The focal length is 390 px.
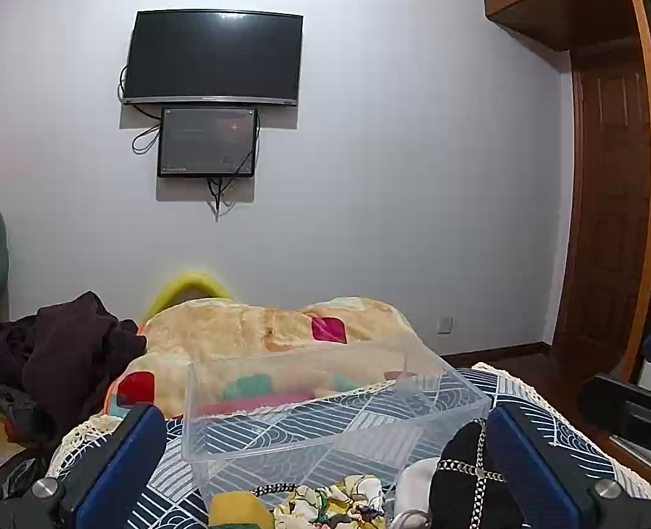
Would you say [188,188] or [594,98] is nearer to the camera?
[188,188]

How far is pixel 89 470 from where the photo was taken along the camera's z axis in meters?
0.069

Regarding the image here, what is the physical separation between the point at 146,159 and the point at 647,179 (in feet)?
8.045

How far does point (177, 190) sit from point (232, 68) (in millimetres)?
563

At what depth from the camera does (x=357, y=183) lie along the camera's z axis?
5.689ft

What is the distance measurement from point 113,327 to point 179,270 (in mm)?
884

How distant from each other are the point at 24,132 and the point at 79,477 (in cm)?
184.4

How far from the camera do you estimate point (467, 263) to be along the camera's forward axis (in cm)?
198.7

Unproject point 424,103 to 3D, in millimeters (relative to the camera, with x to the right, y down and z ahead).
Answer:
(484, -804, 1757)

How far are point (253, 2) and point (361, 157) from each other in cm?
90.4

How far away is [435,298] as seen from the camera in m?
1.966

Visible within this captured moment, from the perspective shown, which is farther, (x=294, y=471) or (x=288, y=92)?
(x=288, y=92)

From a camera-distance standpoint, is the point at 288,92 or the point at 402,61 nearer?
the point at 288,92

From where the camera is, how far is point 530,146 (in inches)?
78.38

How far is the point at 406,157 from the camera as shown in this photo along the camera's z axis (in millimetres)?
1777

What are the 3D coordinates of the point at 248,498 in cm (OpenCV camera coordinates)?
(-5.0, 14.8, 21.0)

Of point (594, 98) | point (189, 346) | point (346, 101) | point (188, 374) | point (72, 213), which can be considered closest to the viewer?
point (188, 374)

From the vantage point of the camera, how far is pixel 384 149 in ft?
5.714

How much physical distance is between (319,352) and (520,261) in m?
2.057

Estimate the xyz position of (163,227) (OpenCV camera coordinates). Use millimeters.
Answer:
(-682, -165, 1524)

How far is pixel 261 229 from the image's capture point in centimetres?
164.8

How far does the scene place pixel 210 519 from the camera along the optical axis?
0.651 feet

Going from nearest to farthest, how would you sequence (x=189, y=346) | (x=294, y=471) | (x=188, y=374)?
(x=294, y=471)
(x=188, y=374)
(x=189, y=346)
